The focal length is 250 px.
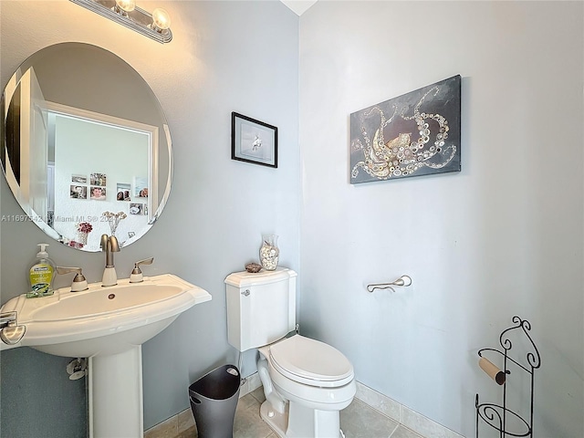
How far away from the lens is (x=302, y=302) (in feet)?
6.38

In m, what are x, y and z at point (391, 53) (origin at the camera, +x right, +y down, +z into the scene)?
(0.56, -0.93, 1.43)

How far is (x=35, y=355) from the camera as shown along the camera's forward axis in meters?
1.00

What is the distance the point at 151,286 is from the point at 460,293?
1433mm

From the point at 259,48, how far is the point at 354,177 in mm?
1078

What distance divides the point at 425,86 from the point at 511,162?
21.7 inches

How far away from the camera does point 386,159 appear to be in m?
1.43

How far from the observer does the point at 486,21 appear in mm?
1118

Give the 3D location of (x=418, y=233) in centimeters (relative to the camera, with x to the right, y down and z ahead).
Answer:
(67, 7, 134)

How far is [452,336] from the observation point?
1.23 meters

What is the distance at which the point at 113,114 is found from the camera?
3.82ft

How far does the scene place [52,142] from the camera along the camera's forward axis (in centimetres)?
103

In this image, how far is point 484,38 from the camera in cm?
112

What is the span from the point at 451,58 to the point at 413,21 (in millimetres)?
326

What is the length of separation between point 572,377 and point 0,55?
2412 millimetres

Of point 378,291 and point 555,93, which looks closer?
point 555,93

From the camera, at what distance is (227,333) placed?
1.53 m

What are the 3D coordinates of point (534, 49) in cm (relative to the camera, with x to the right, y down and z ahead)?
(96, -67, 101)

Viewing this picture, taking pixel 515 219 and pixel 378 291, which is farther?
pixel 378 291

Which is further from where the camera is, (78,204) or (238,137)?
(238,137)

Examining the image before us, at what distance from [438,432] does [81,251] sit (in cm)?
190
